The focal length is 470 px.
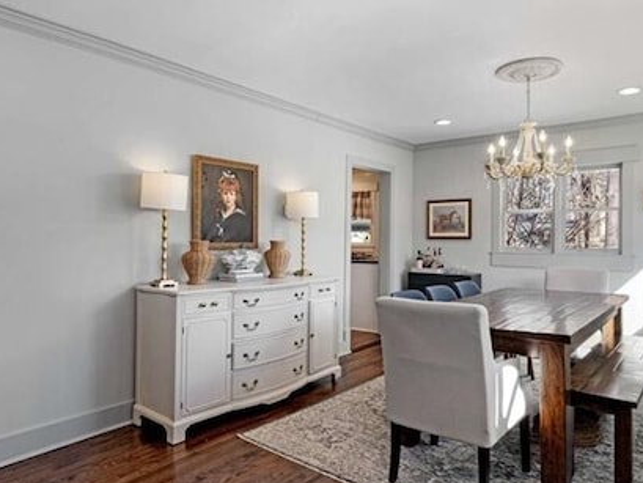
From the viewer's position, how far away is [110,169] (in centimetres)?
317

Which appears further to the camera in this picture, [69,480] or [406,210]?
[406,210]

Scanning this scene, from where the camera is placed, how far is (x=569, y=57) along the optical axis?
9.79 feet

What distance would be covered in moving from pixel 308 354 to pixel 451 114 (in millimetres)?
2649

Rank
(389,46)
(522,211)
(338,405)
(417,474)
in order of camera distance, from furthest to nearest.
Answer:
1. (522,211)
2. (338,405)
3. (389,46)
4. (417,474)

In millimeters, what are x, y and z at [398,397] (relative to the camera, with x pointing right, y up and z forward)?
(401, -791, 2369)

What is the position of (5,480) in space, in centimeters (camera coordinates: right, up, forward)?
(-160, -122, 256)

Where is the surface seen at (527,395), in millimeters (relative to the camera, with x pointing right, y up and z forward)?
(1111, -825, 2438)

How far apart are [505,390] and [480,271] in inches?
137

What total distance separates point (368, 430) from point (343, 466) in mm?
492

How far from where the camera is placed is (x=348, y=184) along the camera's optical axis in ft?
16.5

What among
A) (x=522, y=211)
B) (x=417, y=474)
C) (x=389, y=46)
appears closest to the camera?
(x=417, y=474)

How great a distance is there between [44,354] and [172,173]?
1.35 m

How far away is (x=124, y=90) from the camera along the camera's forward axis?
3.23 metres

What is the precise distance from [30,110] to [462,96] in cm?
313

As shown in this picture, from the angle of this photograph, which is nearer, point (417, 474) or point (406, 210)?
point (417, 474)

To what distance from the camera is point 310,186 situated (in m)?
4.61

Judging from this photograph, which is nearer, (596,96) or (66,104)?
(66,104)

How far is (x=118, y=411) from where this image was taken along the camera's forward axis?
3.23 meters

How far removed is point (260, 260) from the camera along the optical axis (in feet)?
12.6

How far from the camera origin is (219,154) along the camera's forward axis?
3803 millimetres

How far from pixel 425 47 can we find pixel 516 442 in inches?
100

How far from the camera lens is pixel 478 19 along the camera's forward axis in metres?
2.50
